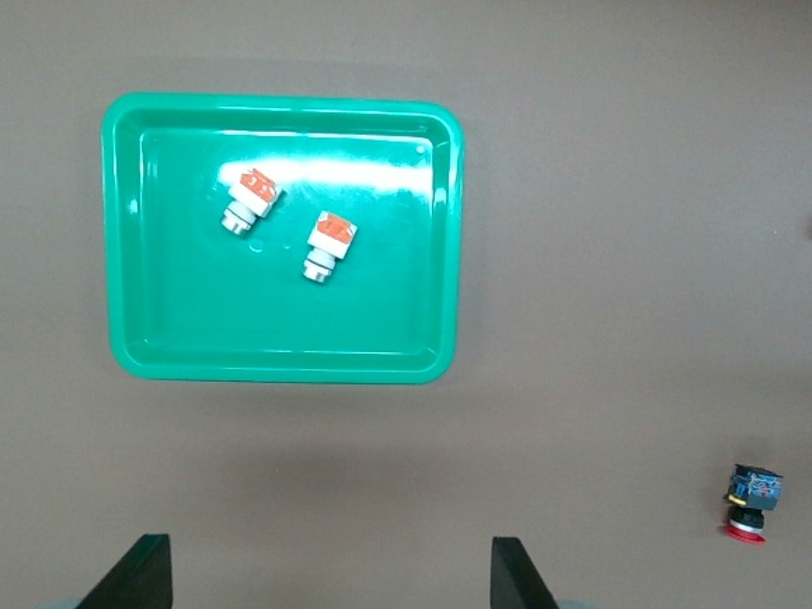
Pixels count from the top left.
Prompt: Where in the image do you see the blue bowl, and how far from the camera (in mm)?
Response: I can't answer that: there isn't a blue bowl in the photo.

